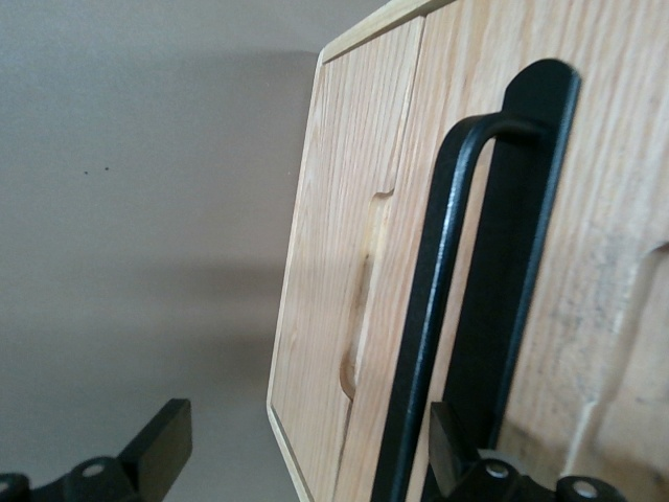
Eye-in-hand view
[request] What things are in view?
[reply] A light wooden panel with carved grooves, a black handle, a plain grey surface and two black gripper fingers are in view.
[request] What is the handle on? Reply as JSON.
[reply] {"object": "black handle", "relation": "on", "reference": "wooden panel"}
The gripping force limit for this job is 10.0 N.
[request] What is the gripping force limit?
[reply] The gripping force limit is 10.0 N.
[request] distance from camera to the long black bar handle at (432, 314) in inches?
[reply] 5.0 in.
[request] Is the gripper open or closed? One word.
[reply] Open
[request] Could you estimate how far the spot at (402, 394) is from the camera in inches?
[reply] 5.4 in.
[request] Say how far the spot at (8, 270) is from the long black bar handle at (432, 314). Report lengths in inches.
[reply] 12.4 in.
